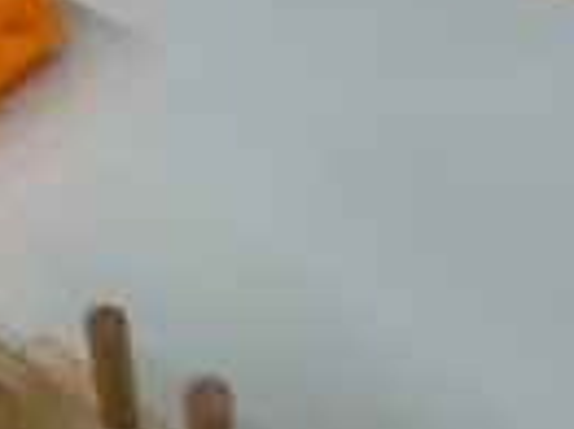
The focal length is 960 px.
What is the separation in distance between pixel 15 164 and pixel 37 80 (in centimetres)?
4.5

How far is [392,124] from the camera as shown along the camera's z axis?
1.143 ft

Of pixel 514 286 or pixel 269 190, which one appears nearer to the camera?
pixel 514 286

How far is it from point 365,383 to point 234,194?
3.16 inches

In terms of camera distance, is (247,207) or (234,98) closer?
(247,207)

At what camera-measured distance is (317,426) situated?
0.891 ft

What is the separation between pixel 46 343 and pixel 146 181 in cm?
7.9

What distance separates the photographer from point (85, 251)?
308mm

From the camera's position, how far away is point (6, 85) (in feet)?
1.182

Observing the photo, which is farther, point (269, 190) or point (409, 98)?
point (409, 98)

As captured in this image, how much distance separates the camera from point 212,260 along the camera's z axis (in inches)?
12.09

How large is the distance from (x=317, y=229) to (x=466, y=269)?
4.7cm

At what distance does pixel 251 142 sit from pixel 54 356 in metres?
0.114

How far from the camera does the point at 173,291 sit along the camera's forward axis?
0.299 metres

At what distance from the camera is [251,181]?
1.082 ft

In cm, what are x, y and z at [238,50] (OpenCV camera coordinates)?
(-2.0, -6.5, 37.4)

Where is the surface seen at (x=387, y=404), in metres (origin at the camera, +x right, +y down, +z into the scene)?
(0.026, 0.052, 0.277)

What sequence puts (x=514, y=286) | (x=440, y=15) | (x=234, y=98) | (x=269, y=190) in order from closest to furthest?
(x=514, y=286) < (x=269, y=190) < (x=234, y=98) < (x=440, y=15)

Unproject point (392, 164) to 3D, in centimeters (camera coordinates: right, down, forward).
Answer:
(3.4, -1.8, 33.6)

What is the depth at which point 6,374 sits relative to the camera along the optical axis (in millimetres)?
181

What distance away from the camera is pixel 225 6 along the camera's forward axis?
15.49 inches

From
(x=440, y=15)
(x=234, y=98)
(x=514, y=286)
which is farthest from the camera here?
(x=440, y=15)

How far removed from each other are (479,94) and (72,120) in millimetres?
148
